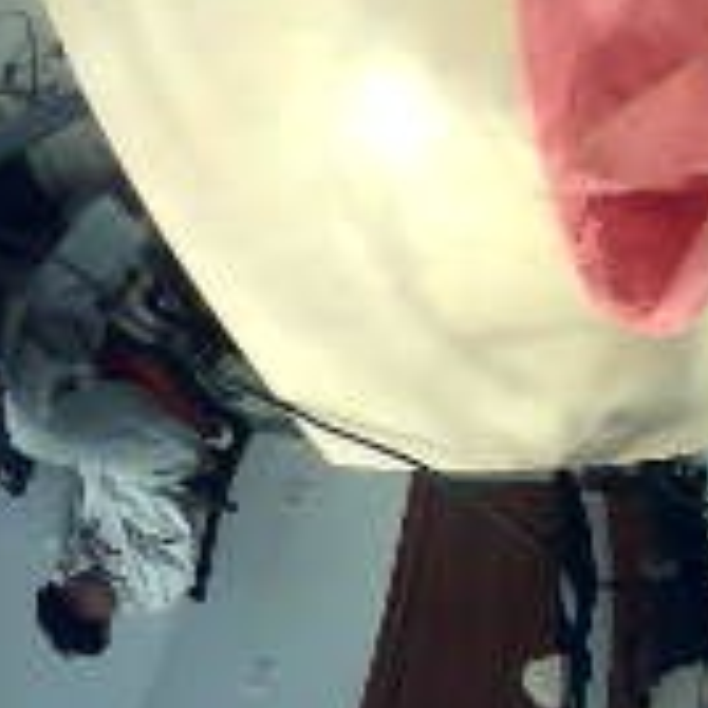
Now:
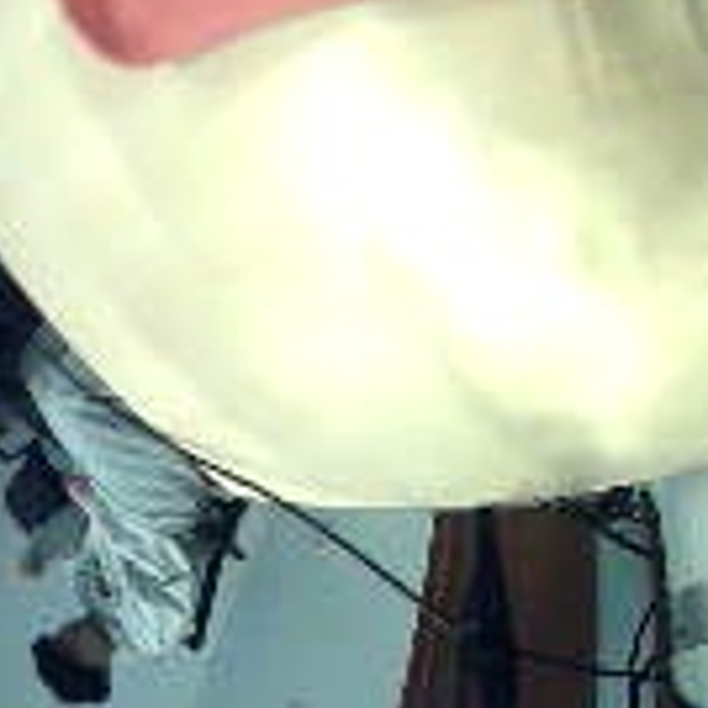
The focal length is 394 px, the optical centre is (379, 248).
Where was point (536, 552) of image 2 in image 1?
[506, 523]
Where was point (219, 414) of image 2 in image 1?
[392, 383]
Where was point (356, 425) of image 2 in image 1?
[546, 394]
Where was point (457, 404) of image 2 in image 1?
[645, 376]
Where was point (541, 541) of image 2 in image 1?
[511, 513]
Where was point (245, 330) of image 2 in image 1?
[505, 306]
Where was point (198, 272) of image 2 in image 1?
[494, 248]
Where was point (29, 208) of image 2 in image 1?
[250, 142]
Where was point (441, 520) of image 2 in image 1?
[416, 485]
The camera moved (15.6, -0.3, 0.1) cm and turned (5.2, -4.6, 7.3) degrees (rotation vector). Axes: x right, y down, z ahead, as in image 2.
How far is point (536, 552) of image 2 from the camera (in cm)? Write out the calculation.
Match in image 1: (506, 523)
Lens distortion: too large to triangulate
Estimated depth ≈ 112.9 cm
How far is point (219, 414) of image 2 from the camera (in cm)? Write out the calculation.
Match in image 1: (392, 383)
Lens distortion: too large to triangulate
Estimated depth ≈ 25.5 cm
